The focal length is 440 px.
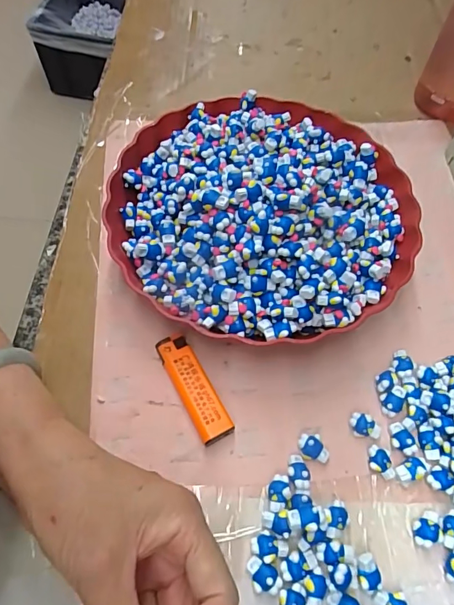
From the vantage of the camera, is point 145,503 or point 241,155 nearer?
point 145,503

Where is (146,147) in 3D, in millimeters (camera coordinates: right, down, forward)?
(-71, -136, 382)

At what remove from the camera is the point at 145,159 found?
0.380 meters

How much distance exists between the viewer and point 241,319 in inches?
11.96

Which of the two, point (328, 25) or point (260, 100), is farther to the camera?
point (328, 25)

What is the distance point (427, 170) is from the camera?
17.55 inches

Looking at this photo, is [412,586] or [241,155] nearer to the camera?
[412,586]

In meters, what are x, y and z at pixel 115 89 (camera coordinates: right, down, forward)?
(-0.127, -0.243, 0.498)

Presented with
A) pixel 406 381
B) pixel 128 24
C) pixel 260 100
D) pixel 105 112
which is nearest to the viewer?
pixel 406 381

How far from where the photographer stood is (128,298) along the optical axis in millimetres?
349

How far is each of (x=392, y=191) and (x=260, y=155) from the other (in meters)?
0.117

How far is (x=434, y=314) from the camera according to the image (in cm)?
35.8

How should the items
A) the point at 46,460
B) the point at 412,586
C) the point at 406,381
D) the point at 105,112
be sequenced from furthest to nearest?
1. the point at 105,112
2. the point at 406,381
3. the point at 412,586
4. the point at 46,460

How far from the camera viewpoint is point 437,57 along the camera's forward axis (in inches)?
17.85

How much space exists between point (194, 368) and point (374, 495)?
0.145 metres

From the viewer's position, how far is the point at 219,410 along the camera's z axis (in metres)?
0.298

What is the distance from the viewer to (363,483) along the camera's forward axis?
0.291m

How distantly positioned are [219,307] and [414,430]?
0.521 ft

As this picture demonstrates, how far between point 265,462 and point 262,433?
19 millimetres

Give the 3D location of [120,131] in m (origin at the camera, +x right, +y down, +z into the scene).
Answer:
(-0.110, -0.176, 0.449)

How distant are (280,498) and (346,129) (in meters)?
0.312

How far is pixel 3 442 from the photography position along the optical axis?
8.59 inches

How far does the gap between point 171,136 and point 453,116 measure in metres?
0.318
